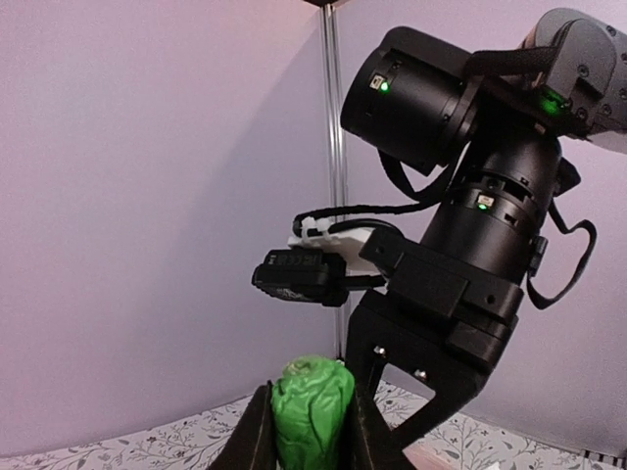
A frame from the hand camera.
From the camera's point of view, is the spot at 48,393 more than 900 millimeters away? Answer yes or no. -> no
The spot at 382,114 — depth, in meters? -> ~0.159 meters
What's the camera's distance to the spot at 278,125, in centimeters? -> ~70.8 centimeters
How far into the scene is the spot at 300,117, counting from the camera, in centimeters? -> ~74.5 centimeters
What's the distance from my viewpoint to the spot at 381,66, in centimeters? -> ~15.2 centimeters
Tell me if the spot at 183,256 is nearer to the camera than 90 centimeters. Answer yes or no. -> yes
